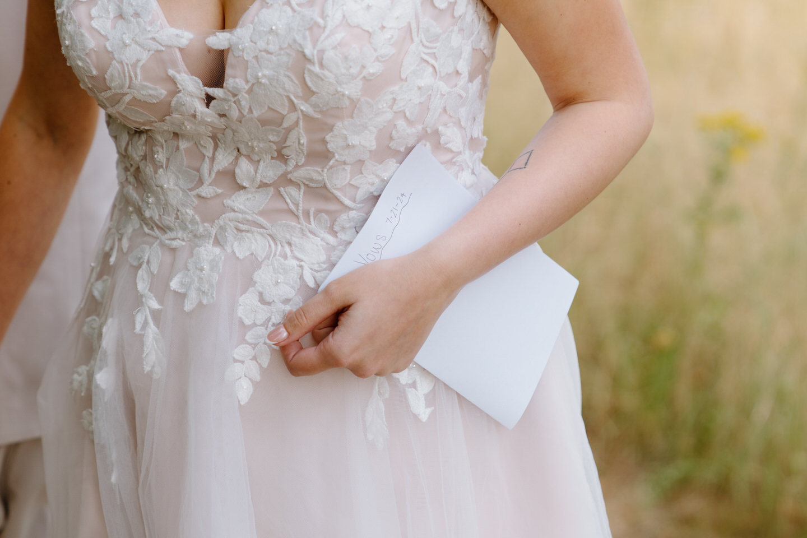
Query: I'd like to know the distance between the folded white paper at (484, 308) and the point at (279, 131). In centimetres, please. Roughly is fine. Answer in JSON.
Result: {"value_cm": 22}
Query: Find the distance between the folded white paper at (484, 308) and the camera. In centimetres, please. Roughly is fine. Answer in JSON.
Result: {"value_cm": 70}
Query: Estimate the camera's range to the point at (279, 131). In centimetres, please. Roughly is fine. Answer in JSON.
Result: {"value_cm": 62}
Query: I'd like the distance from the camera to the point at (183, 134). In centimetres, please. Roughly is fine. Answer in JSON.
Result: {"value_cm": 66}
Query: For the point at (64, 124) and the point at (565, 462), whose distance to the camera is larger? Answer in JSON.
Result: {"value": "point at (64, 124)"}
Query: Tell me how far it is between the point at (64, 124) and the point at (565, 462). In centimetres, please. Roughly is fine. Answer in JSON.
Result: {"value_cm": 57}
